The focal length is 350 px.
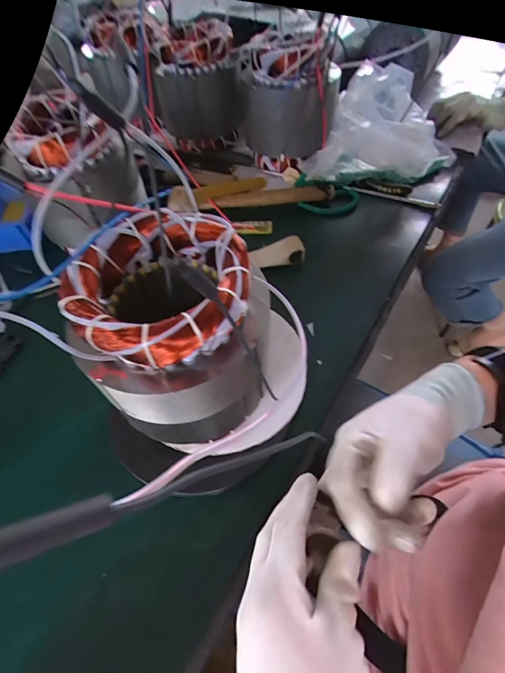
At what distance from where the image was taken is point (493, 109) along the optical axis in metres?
0.61

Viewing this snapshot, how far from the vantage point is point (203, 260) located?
294mm

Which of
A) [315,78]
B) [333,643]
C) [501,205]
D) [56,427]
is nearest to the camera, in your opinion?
[333,643]

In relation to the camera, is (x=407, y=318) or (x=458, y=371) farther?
(x=407, y=318)

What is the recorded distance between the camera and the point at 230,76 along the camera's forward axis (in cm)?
63.0

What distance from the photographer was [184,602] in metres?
0.30

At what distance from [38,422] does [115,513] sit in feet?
1.19

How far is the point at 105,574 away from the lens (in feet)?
1.00

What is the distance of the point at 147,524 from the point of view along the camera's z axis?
0.33 m

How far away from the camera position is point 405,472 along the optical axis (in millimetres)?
227

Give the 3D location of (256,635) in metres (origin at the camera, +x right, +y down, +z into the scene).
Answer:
(0.002, 0.167, 0.197)

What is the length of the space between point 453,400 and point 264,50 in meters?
0.54

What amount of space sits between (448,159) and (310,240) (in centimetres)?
27.1

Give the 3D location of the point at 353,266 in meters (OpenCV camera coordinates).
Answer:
(0.180, -0.123, 0.625)

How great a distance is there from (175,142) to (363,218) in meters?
0.42

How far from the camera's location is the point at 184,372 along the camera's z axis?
252 millimetres

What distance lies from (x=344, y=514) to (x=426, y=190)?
0.56m

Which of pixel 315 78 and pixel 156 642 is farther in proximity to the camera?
pixel 315 78

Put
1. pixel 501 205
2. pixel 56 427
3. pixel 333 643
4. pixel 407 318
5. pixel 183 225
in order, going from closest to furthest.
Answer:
pixel 333 643 < pixel 183 225 < pixel 56 427 < pixel 501 205 < pixel 407 318

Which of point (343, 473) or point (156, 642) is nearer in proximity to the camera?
point (343, 473)

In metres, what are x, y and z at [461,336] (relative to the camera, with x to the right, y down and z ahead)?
(0.738, 0.001, 1.247)

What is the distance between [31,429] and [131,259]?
0.24 m

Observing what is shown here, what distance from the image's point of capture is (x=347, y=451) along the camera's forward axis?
10.08 inches
